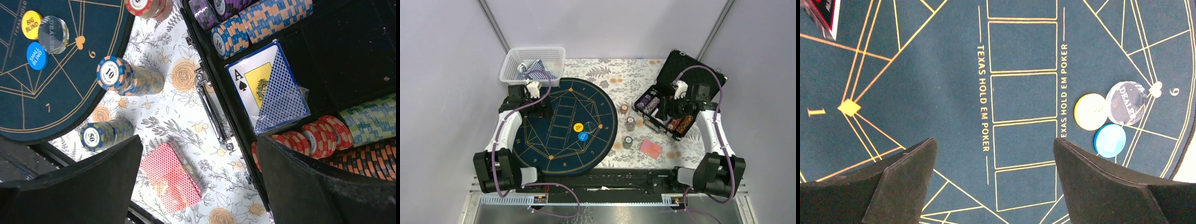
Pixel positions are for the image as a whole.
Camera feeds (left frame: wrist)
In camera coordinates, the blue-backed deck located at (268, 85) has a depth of 23.0 centimeters.
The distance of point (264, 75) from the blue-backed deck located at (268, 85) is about 1.3 centimeters.
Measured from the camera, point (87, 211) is 7.8 centimeters away.
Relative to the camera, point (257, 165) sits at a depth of 22.9 centimeters.
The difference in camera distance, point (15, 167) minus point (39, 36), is 8.6 centimeters.
